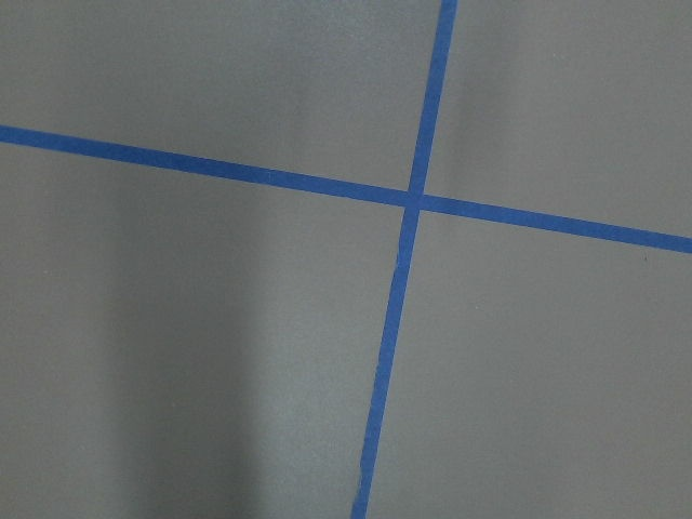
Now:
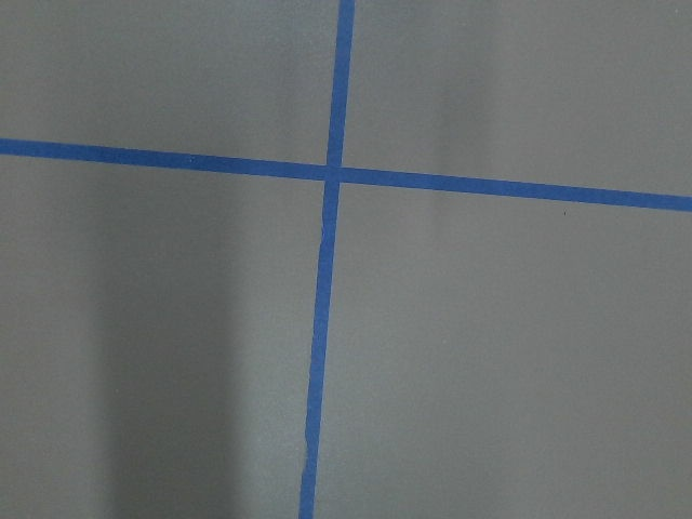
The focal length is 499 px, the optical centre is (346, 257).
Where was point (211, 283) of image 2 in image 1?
[280, 302]
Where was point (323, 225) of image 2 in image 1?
[399, 251]
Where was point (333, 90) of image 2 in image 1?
[422, 114]
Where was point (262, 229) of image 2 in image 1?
[336, 251]
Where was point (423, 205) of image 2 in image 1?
[501, 239]
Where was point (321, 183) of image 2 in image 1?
[400, 209]
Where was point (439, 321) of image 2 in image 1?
[506, 357]
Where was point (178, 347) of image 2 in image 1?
[241, 364]
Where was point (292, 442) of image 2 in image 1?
[347, 468]
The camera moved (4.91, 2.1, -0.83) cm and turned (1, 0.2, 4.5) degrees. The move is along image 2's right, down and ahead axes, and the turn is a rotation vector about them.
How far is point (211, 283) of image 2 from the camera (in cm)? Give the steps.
In image 1: (280, 302)
Lens distortion: small
Corrected for the turn = (280, 302) rotated by (-1, -0.2, -4.5) degrees = (282, 316)
Disparity in x = 282 − 211 = 71 px
Pixels from centre = 282 − 346 = -64 px
Depth = (focal length × move right − pixels from centre × move ahead) / disparity = (499 × 4.91 − (-64) × (-0.83)) / 71 = (2450.09 − 53.12) / 71 = 2396.97 / 71 = 33.8 cm
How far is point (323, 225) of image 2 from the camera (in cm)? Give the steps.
In image 1: (399, 251)
Lens distortion: small
Corrected for the turn = (399, 251) rotated by (-1, -0.2, -4.5) degrees = (397, 256)
Disparity in x = 397 − 323 = 74 px
Pixels from centre = 397 − 346 = 51 px
Depth = (focal length × move right − pixels from centre × move ahead) / disparity = (499 × 4.91 − 51 × (-0.83)) / 74 = (2450.09 − (-42.33)) / 74 = 2492.42 / 74 = 33.7 cm
